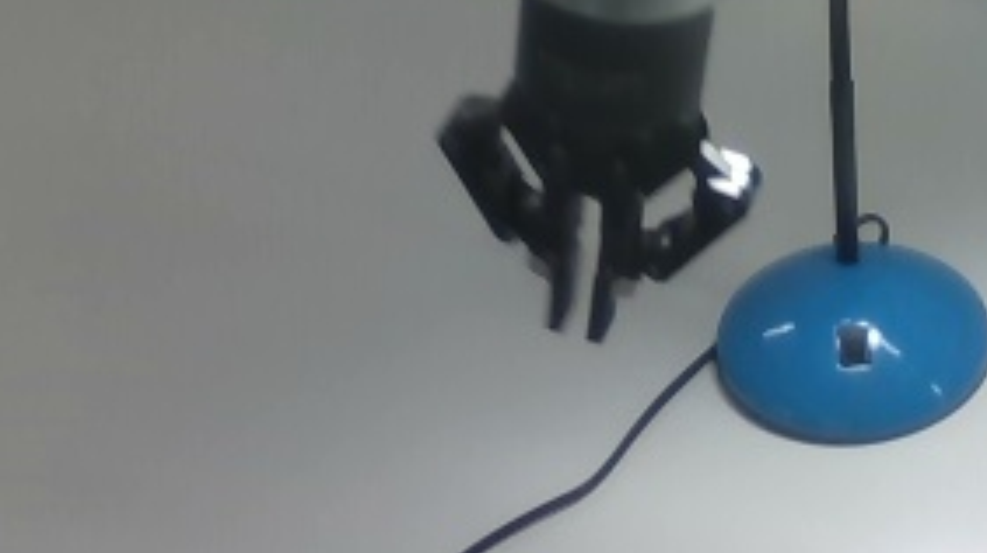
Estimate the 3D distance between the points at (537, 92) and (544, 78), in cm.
0.8
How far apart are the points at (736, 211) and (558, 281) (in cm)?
9.1
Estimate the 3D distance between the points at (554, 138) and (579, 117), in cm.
3.9
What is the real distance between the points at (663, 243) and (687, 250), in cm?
1.2
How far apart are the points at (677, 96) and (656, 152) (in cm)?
3.6
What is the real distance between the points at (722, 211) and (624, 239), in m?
0.044
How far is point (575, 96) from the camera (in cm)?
79.1
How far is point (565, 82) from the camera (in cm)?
79.0
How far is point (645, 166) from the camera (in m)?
0.833
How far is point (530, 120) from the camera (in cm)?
83.6
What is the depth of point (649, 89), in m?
0.789
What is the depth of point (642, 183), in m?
0.838
